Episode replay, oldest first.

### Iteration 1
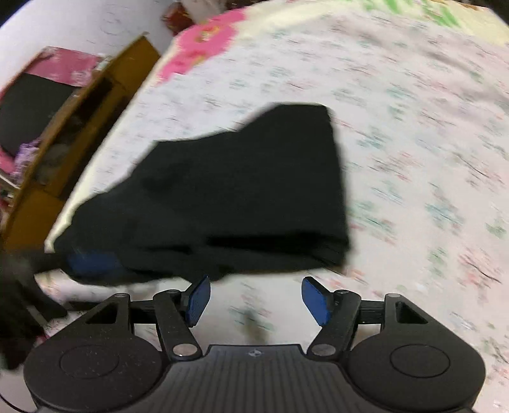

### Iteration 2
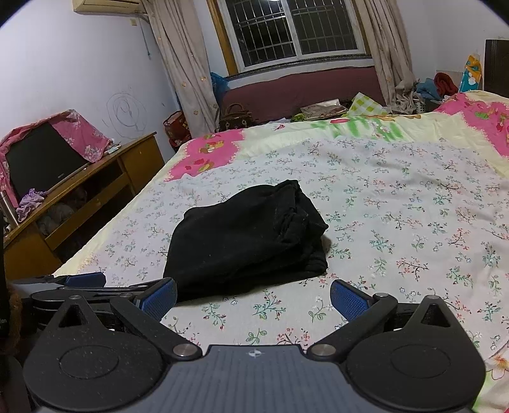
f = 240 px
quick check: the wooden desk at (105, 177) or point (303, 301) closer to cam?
point (303, 301)
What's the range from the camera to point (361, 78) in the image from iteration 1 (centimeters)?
29.0
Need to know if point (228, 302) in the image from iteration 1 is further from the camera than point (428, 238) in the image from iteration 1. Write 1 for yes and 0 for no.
1
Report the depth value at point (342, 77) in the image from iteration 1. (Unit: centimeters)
30.5
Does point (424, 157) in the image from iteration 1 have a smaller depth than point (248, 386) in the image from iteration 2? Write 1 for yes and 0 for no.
0
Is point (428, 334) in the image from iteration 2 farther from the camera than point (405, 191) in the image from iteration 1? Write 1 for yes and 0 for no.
0
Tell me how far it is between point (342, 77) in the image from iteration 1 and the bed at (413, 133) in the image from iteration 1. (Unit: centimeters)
15.9
